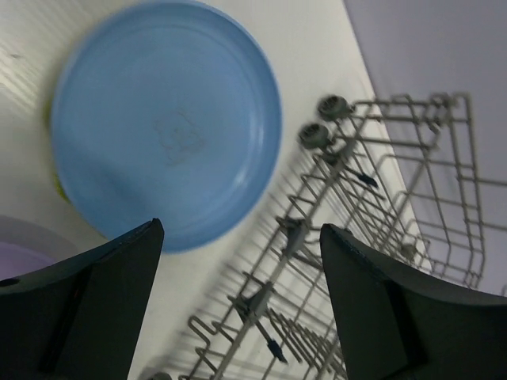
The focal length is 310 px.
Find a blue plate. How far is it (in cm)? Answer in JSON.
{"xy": [166, 114], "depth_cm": 25.8}
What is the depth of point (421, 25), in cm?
35.3
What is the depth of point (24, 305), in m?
0.06
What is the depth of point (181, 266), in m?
0.32
